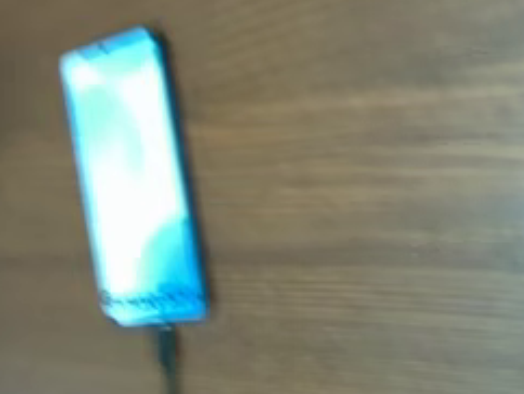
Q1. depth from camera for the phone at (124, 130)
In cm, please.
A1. 39.4cm

